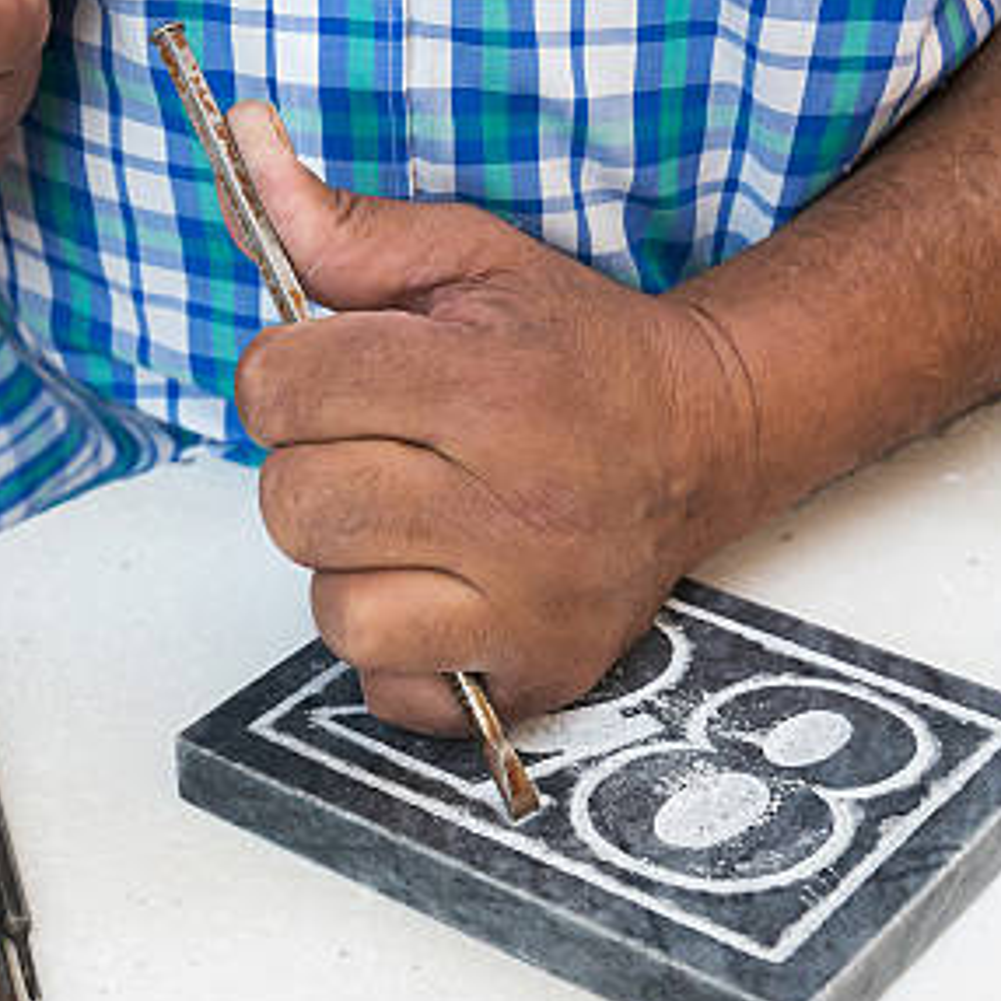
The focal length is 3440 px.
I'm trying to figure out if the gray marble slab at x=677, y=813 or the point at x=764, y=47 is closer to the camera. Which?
the gray marble slab at x=677, y=813

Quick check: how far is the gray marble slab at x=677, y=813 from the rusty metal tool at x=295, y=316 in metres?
about 0.141 m

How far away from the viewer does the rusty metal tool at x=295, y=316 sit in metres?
about 0.768 m

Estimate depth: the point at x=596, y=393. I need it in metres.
about 0.790 m

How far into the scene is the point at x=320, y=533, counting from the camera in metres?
about 0.760 m

